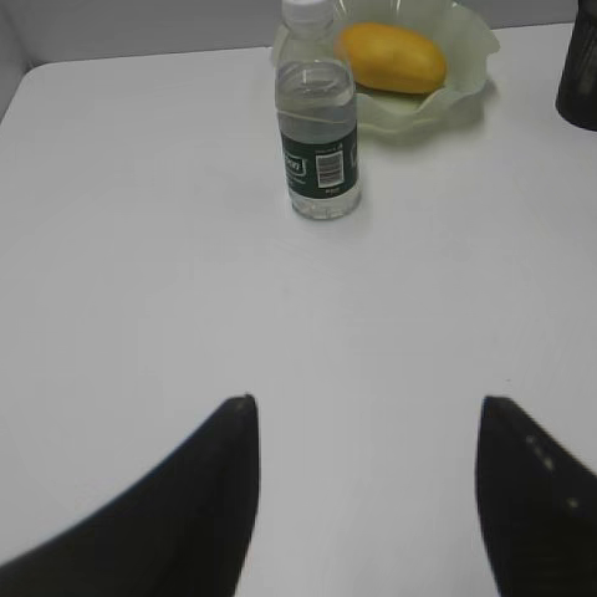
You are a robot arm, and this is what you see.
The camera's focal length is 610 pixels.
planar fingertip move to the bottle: left 3.1 centimetres / up 4.6 centimetres
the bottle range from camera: 42.7 centimetres
